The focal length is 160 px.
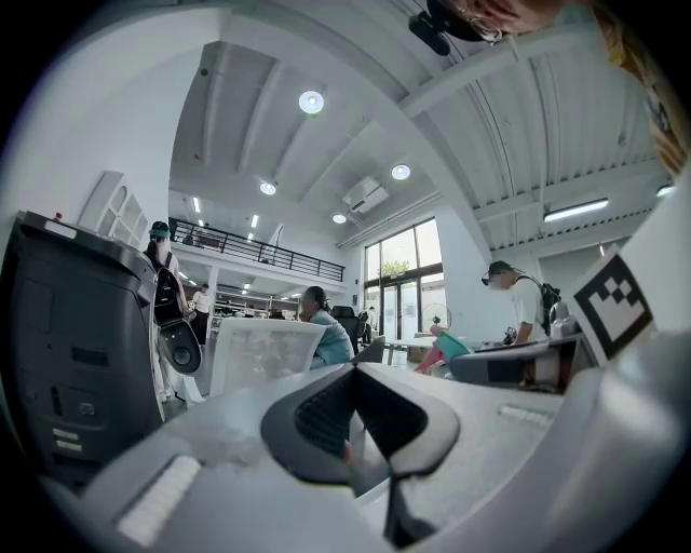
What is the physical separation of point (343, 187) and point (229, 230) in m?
4.36

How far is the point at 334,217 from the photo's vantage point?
19.466 feet

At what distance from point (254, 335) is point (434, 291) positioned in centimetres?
466.5

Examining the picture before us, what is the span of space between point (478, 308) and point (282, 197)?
7.23 m

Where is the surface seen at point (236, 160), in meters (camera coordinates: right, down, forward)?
(-3.696, -3.976, 4.105)

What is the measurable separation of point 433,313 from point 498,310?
1631 millimetres

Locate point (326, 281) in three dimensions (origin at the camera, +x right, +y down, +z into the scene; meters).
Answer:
(-0.820, 0.090, 6.306)

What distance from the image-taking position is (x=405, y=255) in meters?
5.20

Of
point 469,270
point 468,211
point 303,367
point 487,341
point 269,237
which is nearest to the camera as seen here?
point 303,367

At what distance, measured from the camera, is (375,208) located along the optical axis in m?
5.82

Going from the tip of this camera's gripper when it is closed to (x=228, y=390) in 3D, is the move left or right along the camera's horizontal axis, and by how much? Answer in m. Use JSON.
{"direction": "left", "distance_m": 0.405}

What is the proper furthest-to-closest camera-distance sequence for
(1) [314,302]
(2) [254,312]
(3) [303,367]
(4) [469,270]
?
(2) [254,312] → (4) [469,270] → (1) [314,302] → (3) [303,367]

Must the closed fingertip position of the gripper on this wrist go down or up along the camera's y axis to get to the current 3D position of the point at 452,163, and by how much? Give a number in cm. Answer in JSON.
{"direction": "up", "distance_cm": 131.1}

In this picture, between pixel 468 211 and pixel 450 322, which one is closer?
pixel 468 211

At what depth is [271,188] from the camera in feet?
15.48

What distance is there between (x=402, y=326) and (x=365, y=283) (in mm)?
2226

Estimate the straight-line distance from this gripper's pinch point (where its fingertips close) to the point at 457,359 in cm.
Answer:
11.8

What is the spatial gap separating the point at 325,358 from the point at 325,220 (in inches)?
260.59

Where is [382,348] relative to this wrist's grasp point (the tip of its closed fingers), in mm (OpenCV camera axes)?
(243, 444, 992)

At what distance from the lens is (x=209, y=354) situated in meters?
2.79

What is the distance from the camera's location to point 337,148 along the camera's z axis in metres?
3.97

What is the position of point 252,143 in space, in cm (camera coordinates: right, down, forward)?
(-289.4, -413.1, 365.9)

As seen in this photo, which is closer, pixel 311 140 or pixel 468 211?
pixel 468 211

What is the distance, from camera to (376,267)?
6.14 meters

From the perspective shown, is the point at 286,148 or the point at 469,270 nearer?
the point at 469,270

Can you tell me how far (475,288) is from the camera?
3.24 m

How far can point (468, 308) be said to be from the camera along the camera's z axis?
3302mm
